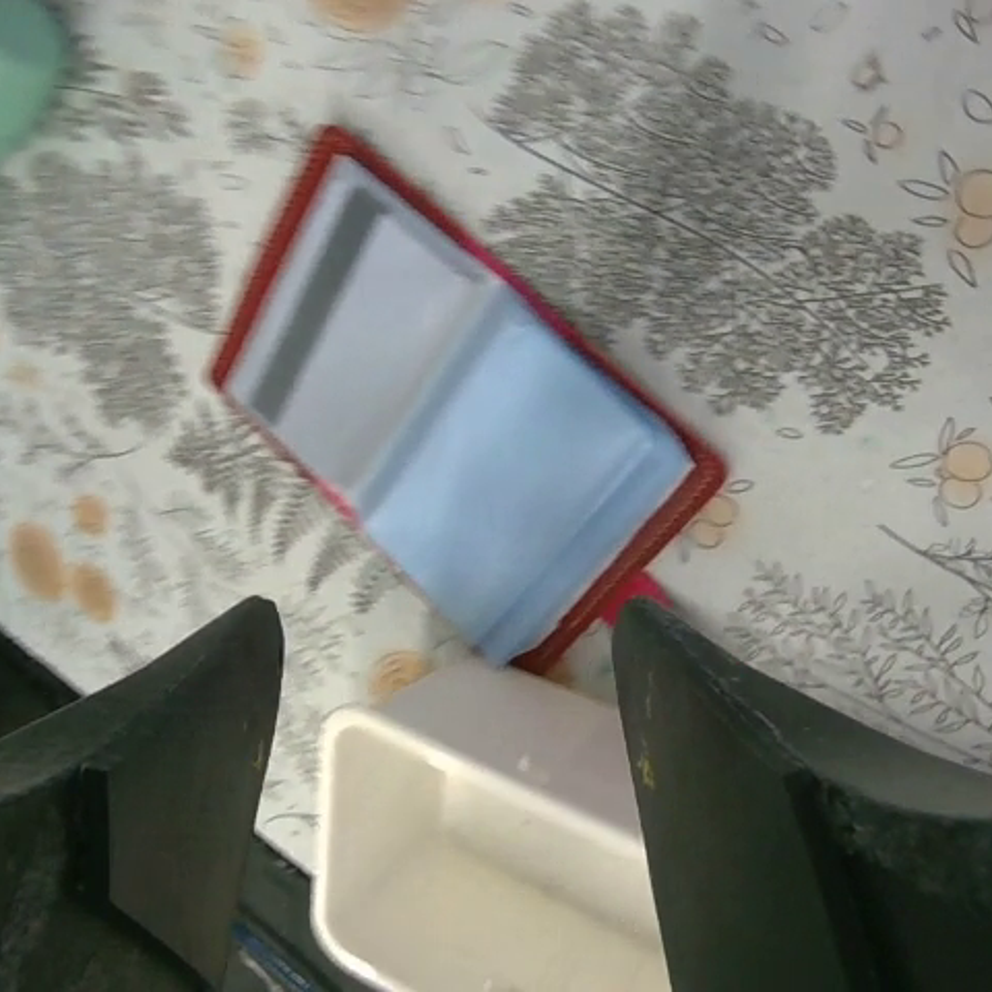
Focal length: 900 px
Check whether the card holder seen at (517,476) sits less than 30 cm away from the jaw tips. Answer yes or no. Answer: yes
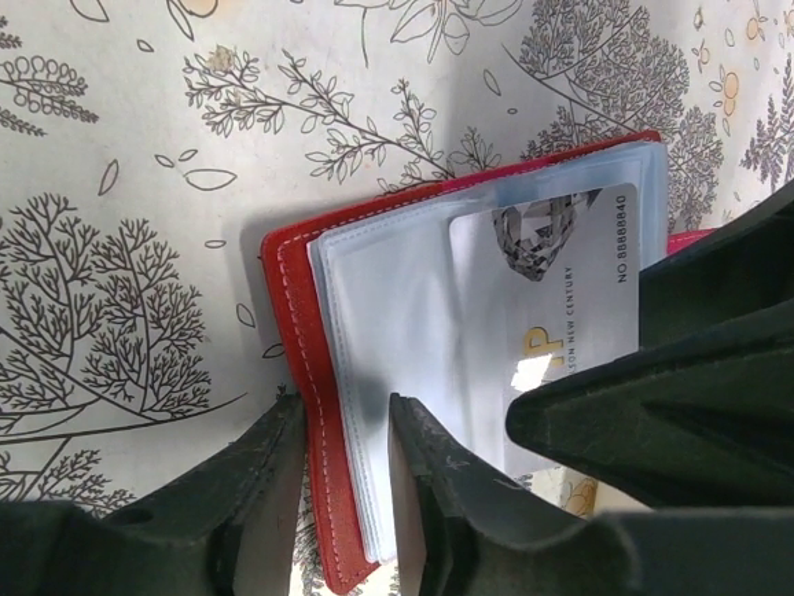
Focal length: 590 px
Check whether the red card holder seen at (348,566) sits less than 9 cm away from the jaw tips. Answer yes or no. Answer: yes
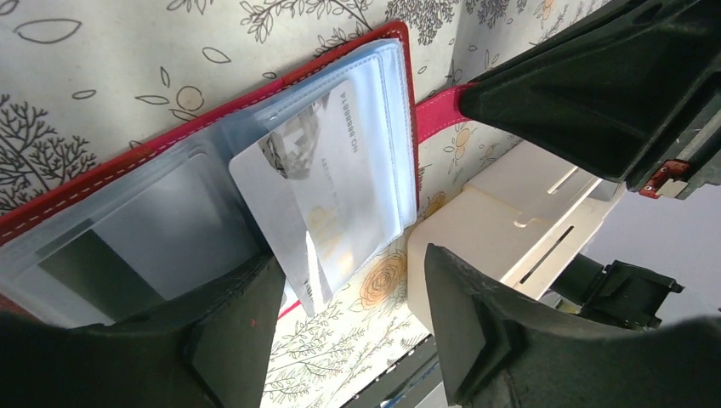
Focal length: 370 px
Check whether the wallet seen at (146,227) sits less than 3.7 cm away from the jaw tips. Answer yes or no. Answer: no
